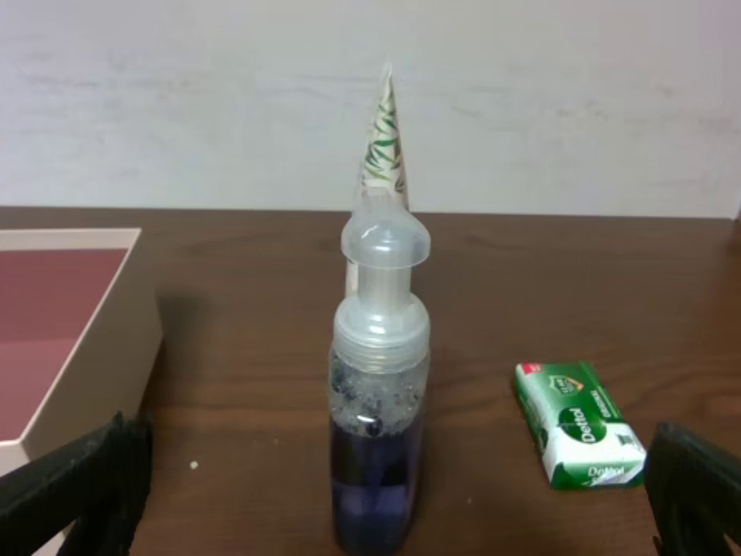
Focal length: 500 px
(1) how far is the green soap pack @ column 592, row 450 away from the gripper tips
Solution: The fingertips are 22.6 centimeters from the green soap pack @ column 592, row 450.
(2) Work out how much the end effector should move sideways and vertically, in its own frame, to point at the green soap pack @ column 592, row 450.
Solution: To line the gripper up with the green soap pack @ column 592, row 450 in its own frame, it should move 10.9 centimeters right and 13.5 centimeters down.
